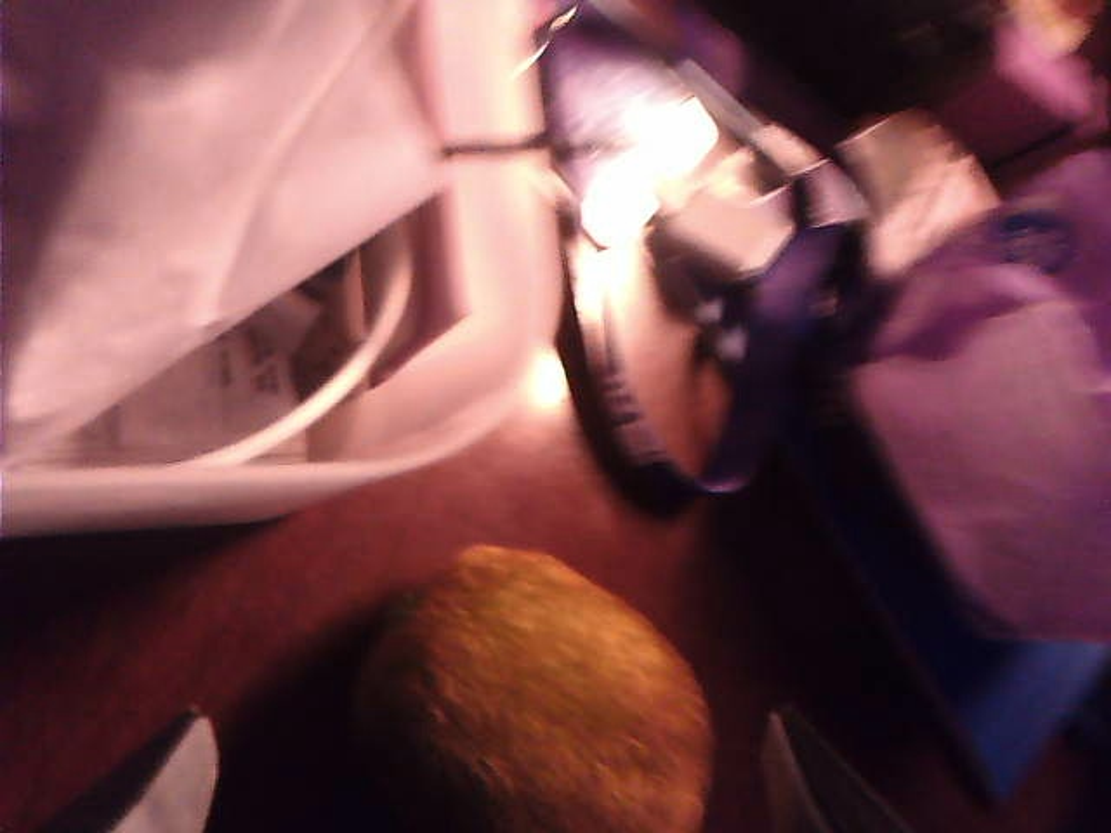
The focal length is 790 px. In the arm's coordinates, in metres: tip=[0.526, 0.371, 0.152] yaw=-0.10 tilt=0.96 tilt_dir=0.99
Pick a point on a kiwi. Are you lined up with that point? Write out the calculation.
Kiwi: pixel (526, 703)
Going straight down, the gripper lands at: (344, 688)
Error right in the picture ≈ 0.022 m
Error up in the picture ≈ -0.001 m
Picture right, in the arm's axes = (cos(yaw), sin(yaw)) = (cos(-0.10), sin(-0.10)) = (0.995, -0.100)
Picture up, in the arm's axes = (-sin(yaw), cos(yaw)) = (0.100, 0.995)
Move = error right * picture right + error up * picture up = 0.022 * (0.995, -0.100) + (-0.001) * (0.100, 0.995) = (0.022, -0.003) m
Goal = tip + move = (0.526, 0.371) + (0.022, -0.003) = (0.548, 0.368) m
Length of the move = sqrt(0.022^2 + (-0.003)^2) = 0.022 m
Lined up (within 0.02 m)? 0.022 >= 0.02, so no
